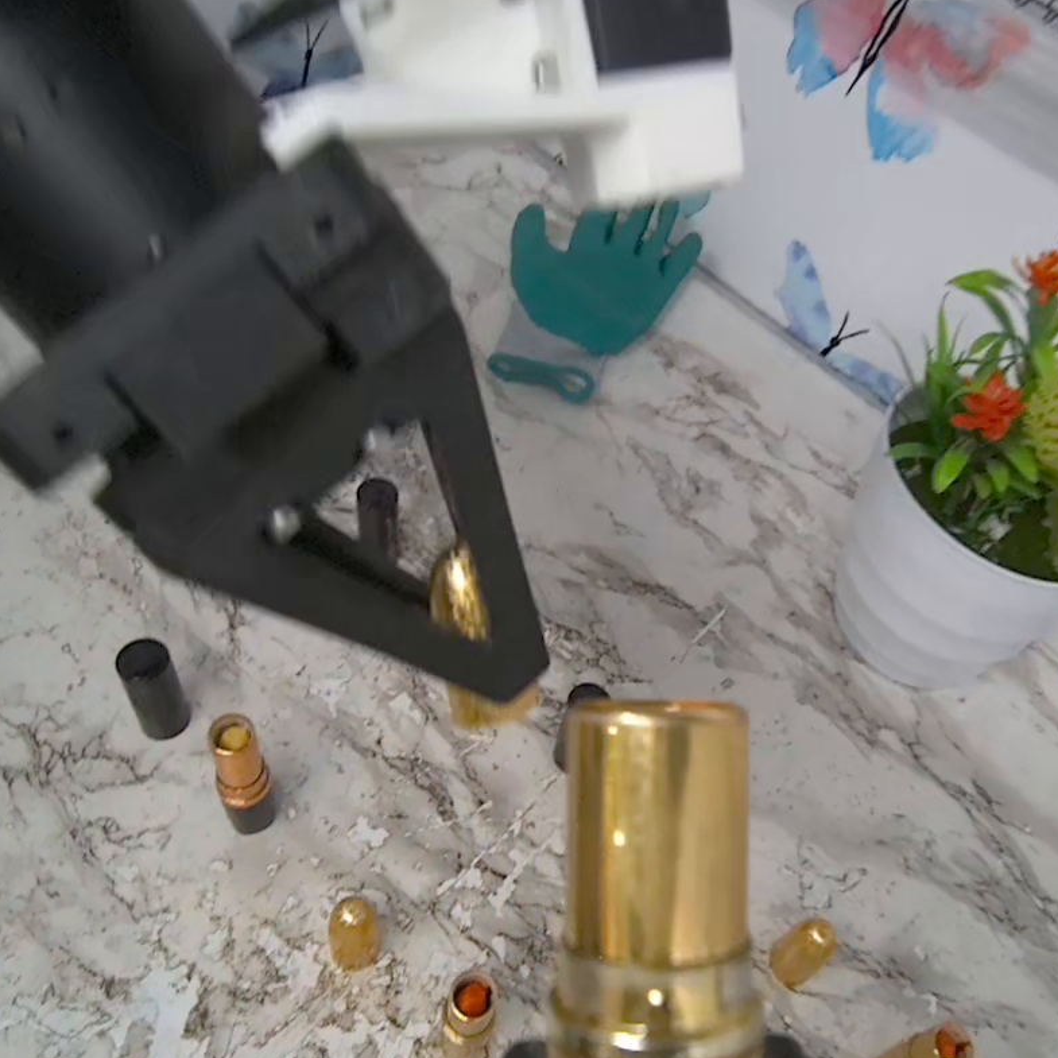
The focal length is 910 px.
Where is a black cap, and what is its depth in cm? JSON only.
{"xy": [150, 675], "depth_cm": 35.8}
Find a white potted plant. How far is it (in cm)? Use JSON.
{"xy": [985, 585], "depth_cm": 39.9}
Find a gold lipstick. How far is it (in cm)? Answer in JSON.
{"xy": [652, 1007], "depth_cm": 7.6}
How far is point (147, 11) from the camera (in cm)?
13.0
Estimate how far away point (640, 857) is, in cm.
7.8
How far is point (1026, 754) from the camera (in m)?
0.484
